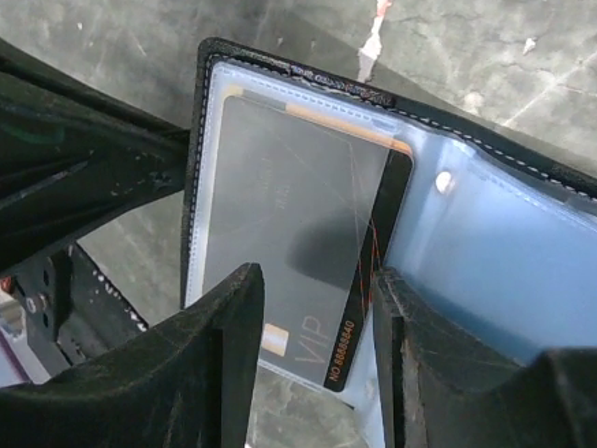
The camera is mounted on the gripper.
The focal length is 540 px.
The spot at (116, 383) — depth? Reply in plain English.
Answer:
The camera is separated from the spot at (116, 383) by 7.4 cm.
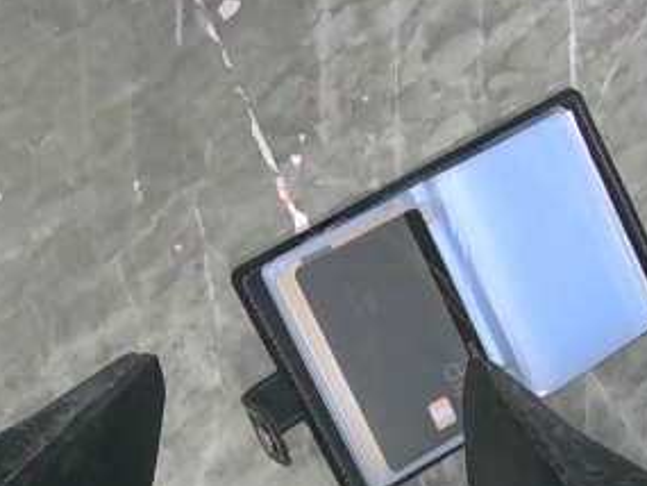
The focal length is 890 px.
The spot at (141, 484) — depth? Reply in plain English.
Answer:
The camera is separated from the spot at (141, 484) by 13.5 cm.
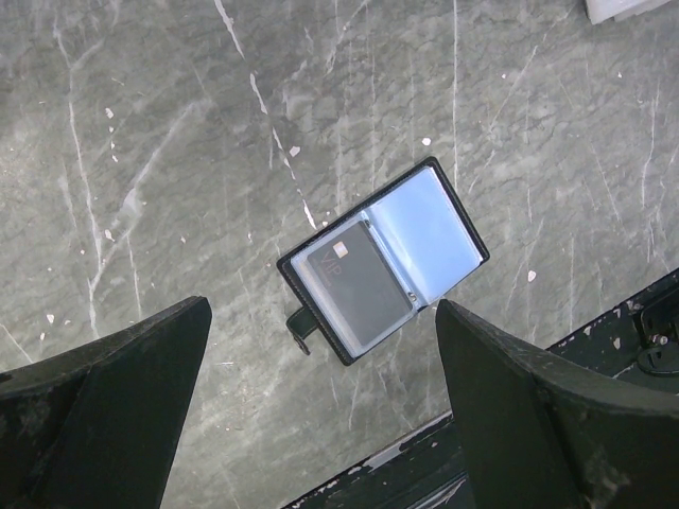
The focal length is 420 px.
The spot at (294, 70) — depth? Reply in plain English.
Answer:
The camera is separated from the spot at (294, 70) by 31.4 cm.
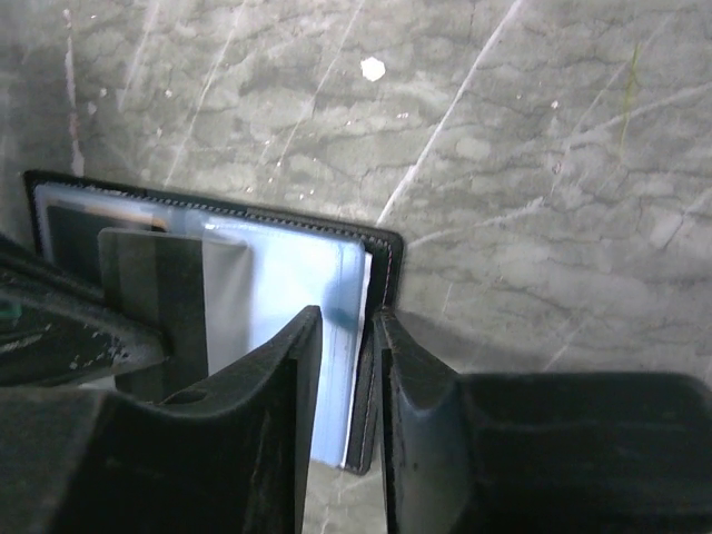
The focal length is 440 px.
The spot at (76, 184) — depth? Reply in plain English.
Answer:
The camera is separated from the spot at (76, 184) by 17.7 cm.
